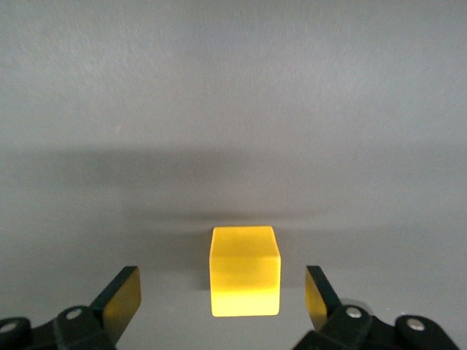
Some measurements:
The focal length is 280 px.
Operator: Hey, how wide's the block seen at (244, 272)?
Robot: about 4.8 cm
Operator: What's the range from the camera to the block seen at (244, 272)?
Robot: about 19.2 cm
